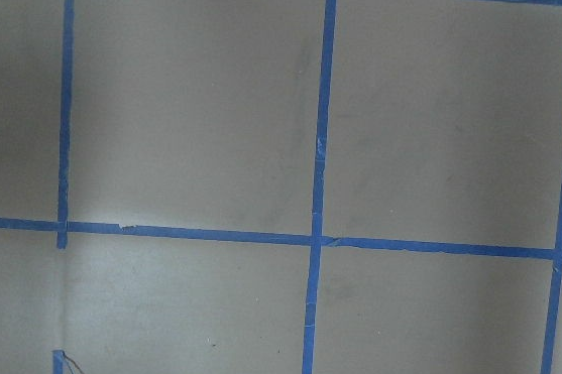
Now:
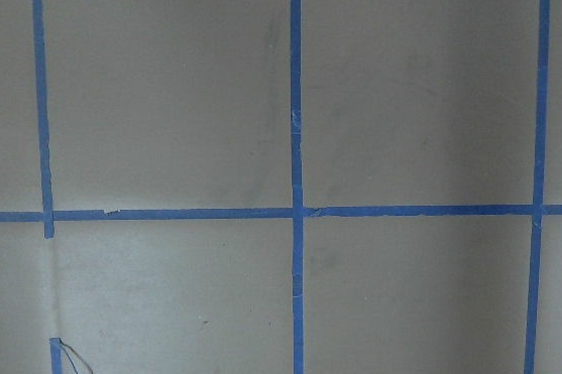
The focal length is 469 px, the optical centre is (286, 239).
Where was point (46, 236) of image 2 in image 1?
[59, 247]
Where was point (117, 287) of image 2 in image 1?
[126, 304]
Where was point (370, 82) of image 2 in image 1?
[399, 114]
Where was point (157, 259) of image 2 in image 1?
[170, 278]
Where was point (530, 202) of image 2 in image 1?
[552, 246]
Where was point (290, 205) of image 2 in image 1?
[308, 232]
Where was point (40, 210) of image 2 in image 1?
[55, 219]
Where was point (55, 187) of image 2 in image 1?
[72, 197]
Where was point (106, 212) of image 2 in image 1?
[121, 226]
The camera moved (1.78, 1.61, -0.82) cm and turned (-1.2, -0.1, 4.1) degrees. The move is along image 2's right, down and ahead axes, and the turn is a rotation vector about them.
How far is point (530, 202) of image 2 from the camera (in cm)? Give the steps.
In image 1: (552, 246)
Lens distortion: small
Without the rotation = (552, 246) rotated by (1.2, 0.1, -4.1) degrees = (553, 217)
Disparity in x = 553 - 530 = 23 px
Pixels from centre = 553 - 286 = 267 px
Depth = (focal length * move right - pixels from centre * move ahead) / disparity = (469 * 1.78 - 267 * (-0.82)) / 23 = (834.82 - (-218.94)) / 23 = 1053.76 / 23 = 45.8 cm
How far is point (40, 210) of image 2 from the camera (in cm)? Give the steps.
In image 1: (55, 219)
Lens distortion: small
Without the rotation = (55, 219) rotated by (1.2, 0.1, -4.1) degrees = (55, 226)
Disparity in y = 226 - 210 = 16 px
Pixels from centre = 226 - 239 = -13 px
Depth = (focal length * move down - pixels from centre * move ahead) / disparity = (469 * 1.61 - (-13) * (-0.82)) / 16 = (755.09 - 10.66) / 16 = 744.43 / 16 = 46.5 cm
